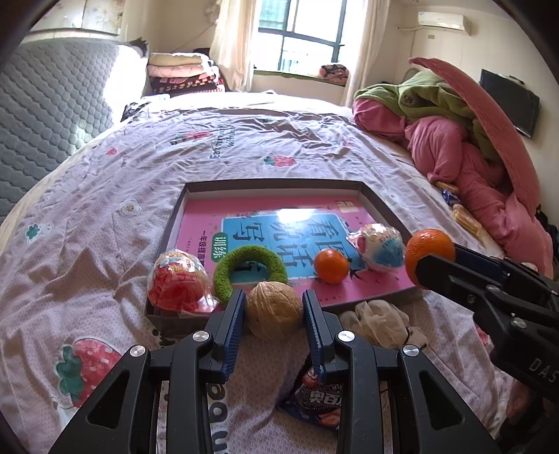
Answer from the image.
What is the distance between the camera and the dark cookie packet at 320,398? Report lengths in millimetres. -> about 121mm
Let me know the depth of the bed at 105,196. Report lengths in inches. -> about 11.4in
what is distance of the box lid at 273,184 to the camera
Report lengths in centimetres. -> about 34.0cm
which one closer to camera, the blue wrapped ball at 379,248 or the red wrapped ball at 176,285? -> the red wrapped ball
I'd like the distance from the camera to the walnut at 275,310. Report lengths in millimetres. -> about 103mm
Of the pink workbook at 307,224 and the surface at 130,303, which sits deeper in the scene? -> the pink workbook at 307,224
